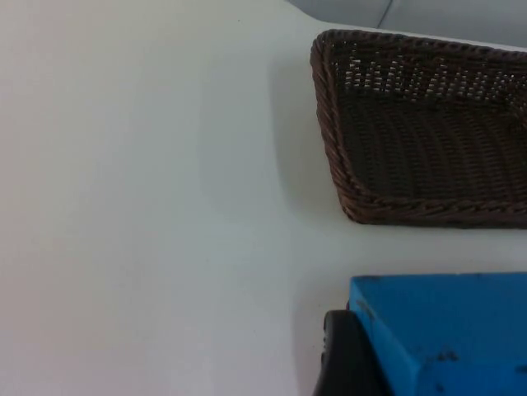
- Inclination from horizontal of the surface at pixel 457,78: 73 degrees
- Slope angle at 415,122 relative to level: 4 degrees
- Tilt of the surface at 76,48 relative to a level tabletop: 0 degrees
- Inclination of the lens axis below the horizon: 57 degrees
